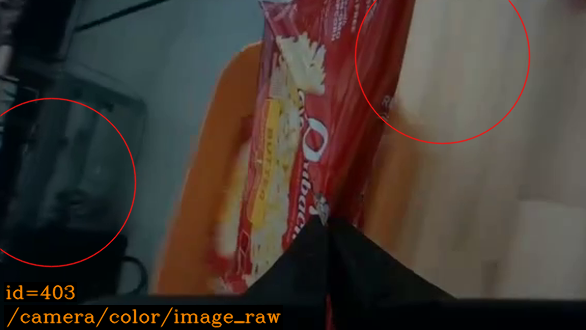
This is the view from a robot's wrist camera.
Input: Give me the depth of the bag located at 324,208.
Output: 0.3 ft
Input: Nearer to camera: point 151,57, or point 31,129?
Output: point 31,129
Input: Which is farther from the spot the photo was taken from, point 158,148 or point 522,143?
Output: point 158,148
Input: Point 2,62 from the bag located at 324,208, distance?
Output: 7.9 ft
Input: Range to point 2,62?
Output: 6.1 ft
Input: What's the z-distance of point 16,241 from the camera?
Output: 6.1 ft
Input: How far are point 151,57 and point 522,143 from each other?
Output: 9.2 ft
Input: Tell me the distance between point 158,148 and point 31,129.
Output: 2.6 ft
